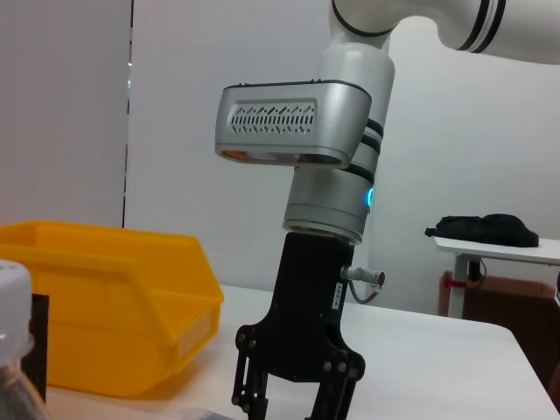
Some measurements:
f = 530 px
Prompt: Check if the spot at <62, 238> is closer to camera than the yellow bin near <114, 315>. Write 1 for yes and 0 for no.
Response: 0

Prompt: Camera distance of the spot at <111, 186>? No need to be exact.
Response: 85 cm

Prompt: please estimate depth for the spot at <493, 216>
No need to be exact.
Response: 225 cm

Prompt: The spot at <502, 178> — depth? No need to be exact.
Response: 272 cm

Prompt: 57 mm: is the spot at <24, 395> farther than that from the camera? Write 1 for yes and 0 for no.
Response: 1

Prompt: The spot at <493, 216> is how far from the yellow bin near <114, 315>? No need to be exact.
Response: 209 cm

